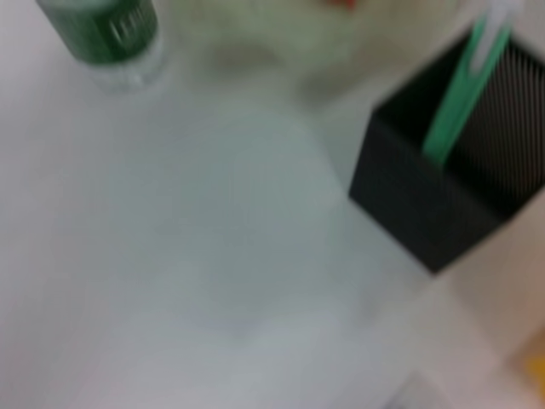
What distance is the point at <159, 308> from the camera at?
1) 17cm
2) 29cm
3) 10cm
2) 29cm
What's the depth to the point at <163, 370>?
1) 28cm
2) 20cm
1) 28cm
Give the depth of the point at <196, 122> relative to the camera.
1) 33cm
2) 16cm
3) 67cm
1) 33cm
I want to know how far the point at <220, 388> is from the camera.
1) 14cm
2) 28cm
2) 28cm
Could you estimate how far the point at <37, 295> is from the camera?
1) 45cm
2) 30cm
2) 30cm
